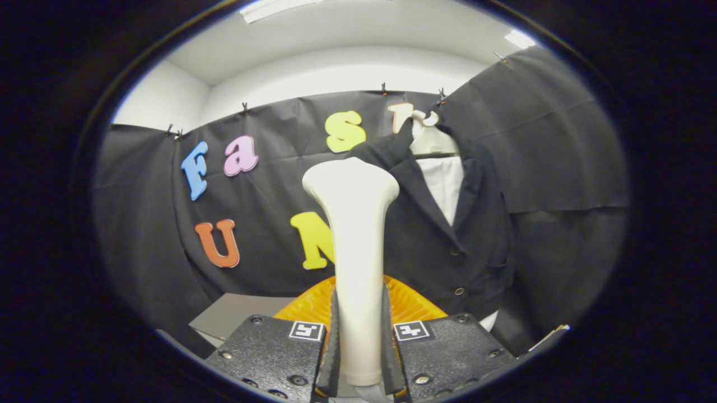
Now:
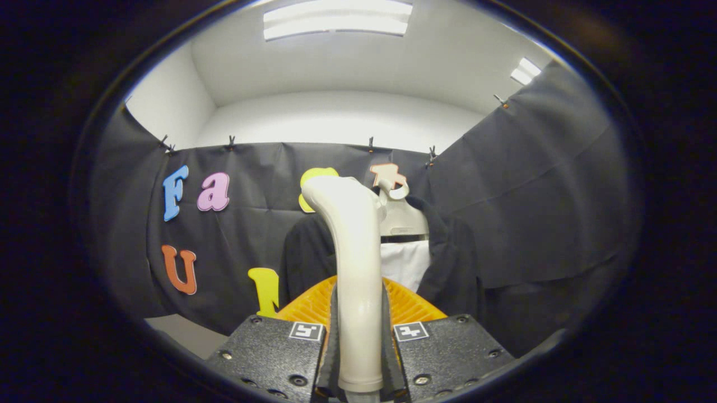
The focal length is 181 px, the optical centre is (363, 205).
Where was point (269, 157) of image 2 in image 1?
[289, 111]
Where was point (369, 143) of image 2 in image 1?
[382, 88]
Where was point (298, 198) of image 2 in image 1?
[326, 140]
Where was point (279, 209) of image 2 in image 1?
[310, 154]
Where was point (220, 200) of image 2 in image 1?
[249, 159]
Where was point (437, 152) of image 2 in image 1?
[446, 93]
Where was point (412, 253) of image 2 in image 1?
[449, 166]
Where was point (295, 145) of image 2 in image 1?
[312, 98]
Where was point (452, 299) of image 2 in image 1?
[485, 211]
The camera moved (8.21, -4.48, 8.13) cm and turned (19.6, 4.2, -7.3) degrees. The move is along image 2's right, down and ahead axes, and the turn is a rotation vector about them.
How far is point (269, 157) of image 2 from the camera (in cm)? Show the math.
Match in image 1: (289, 111)
Lens distortion: too large to triangulate
Estimated depth ≈ 76.4 cm
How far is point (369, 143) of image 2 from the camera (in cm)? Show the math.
Match in image 1: (382, 88)
Lens distortion: too large to triangulate
Estimated depth ≈ 98.5 cm
